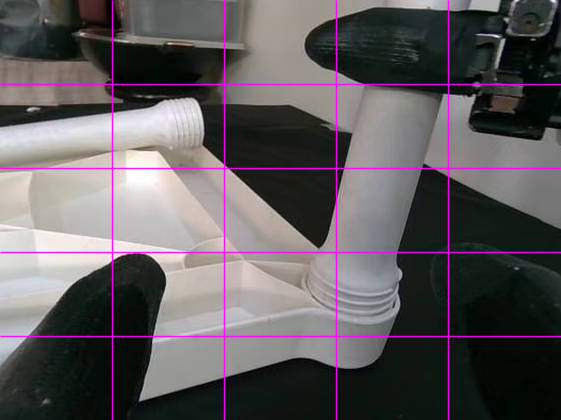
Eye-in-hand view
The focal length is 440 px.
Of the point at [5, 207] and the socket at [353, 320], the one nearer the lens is the socket at [353, 320].
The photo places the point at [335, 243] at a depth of 23.5 centimetres.
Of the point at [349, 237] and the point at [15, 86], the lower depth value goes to the point at [349, 237].
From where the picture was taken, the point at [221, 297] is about 25.4 centimetres away.
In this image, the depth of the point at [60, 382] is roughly 5.9 centimetres.
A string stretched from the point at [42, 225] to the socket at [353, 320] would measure 23.7 centimetres.
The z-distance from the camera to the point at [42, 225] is 32.1 centimetres.
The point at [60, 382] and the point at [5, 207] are 31.8 centimetres apart.
